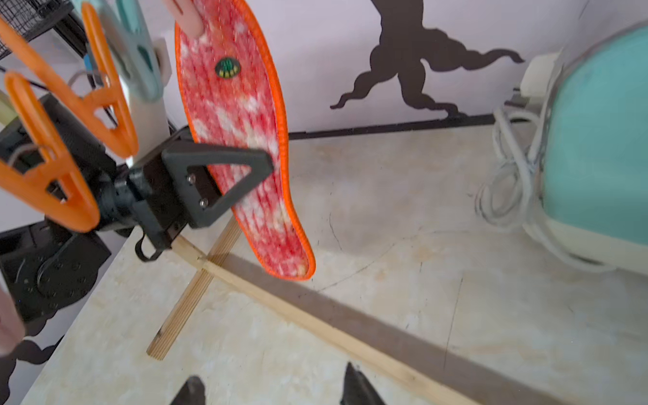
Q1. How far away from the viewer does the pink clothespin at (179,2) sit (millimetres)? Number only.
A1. 175

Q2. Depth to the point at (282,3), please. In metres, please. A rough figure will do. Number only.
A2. 0.44

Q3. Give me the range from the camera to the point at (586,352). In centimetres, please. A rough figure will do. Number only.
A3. 28

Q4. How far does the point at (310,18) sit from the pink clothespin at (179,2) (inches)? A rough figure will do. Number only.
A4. 12

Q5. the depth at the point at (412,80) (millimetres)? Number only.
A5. 472

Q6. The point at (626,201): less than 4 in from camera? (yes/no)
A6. No.

